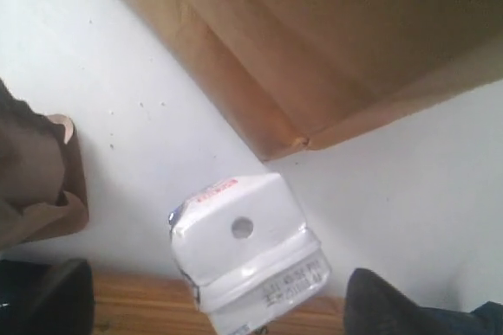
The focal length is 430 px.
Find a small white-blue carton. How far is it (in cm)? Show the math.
Location: (243, 251)
Opposite edges: (190, 282), (305, 219)
Apparent size = √((305 - 190)² + (282 - 219)²) = 131 px
Physical size ≈ 4.4 cm
Depth = focal length · physical size / apparent size = 430 · 4.4 / 131 = 14.4 cm
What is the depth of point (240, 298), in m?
0.141
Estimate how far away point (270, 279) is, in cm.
14.3
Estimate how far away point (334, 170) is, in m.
0.257
